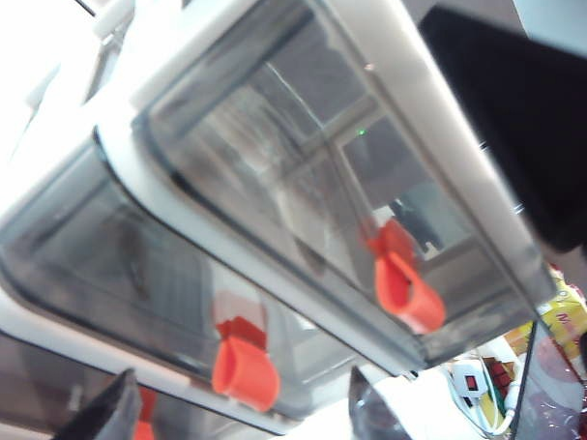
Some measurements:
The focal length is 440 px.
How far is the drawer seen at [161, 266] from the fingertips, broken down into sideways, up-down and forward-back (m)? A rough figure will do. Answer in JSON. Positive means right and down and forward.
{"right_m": -0.02, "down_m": -0.02, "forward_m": 0.02}
